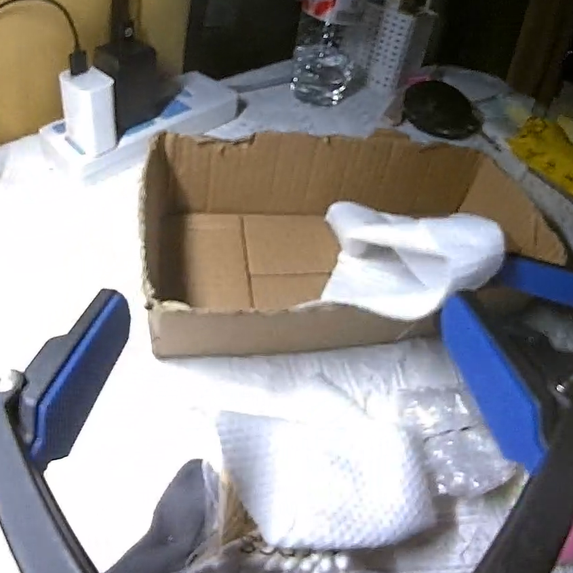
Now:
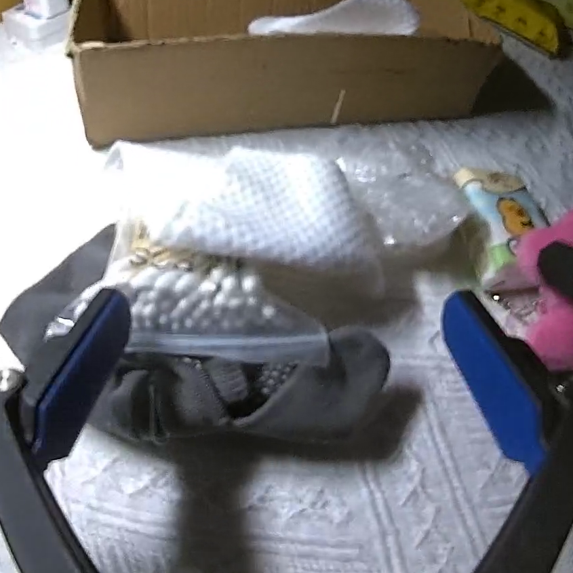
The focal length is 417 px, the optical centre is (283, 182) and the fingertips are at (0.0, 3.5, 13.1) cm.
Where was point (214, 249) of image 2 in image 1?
[318, 548]
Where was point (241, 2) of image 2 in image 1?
[311, 177]
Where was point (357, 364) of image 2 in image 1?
out of view
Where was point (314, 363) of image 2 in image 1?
out of view
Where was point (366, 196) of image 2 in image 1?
[432, 459]
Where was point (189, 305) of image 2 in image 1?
out of view
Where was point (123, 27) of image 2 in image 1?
[181, 193]
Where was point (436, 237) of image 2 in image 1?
[484, 491]
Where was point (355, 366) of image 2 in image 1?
out of view
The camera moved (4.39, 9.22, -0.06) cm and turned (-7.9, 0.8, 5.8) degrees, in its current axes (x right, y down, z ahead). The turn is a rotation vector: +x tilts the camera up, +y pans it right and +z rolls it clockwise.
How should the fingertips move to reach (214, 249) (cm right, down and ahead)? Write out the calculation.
Same point in image 1: (318, 548)
Lens distortion: too large to triangulate
Depth ≈ 12.2 cm
Right of the camera = (x − centre x) × depth ÷ focal length = (214 − 283) × 12.2 ÷ 417 = -2.0 cm
Down from the camera = (y − centre y) × depth ÷ focal length = (249 − 182) × 12.2 ÷ 417 = 2.0 cm
From the fingertips = (right, down, depth) − fingertips = (-2.0, 2.0, 12.2) − (0.0, 3.5, 13.1) = (-2.0, -1.5, -0.9) cm
Between the fingers? maybe
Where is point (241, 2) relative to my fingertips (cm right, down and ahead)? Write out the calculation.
Same point in image 1: (311, 177)
Lens distortion: too large to triangulate
Depth ≈ 29.2 cm
Right of the camera ≈ -3.1 cm
Down from the camera ≈ -13.6 cm
From the fingertips = (right, down, depth) − fingertips = (-3.1, -13.6, 29.2) − (0.0, 3.5, 13.1) = (-3.1, -17.1, 16.1) cm
Between the fingers? no
